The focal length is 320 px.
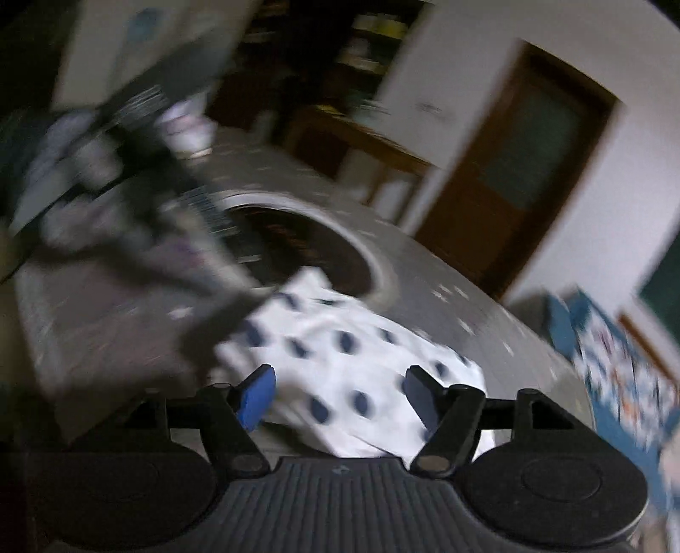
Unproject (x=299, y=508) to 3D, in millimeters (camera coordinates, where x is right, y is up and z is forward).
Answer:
(-7, -36, 43)

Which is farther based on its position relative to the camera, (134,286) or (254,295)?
(254,295)

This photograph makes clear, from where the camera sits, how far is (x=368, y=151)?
1.60 metres

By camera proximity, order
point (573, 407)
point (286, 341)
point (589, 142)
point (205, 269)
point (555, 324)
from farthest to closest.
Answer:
point (589, 142), point (555, 324), point (573, 407), point (205, 269), point (286, 341)

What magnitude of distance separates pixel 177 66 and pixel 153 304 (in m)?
0.19

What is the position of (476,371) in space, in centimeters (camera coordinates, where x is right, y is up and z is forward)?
(13.9, -7.9, 29.4)

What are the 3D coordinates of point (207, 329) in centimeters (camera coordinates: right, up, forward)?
(-11.2, -2.9, 24.7)

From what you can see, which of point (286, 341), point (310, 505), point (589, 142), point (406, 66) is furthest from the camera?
point (406, 66)

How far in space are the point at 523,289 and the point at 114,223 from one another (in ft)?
7.65

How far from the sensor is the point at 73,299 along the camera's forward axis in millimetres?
193

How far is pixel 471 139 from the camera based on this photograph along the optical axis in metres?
1.93

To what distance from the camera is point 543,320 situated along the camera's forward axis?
131.8 centimetres

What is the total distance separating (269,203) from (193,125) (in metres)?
0.22

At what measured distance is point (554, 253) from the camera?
71.07 inches

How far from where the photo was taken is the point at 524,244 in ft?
6.92

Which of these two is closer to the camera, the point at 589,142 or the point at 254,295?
the point at 254,295

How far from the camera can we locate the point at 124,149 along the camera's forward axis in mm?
155

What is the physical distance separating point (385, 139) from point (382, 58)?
1.39 metres

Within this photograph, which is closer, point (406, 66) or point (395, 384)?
point (395, 384)

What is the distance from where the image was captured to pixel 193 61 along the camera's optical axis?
14.0cm

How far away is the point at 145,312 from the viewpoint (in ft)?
0.74

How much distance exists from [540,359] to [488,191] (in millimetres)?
2053

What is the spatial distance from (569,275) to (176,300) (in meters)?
2.32
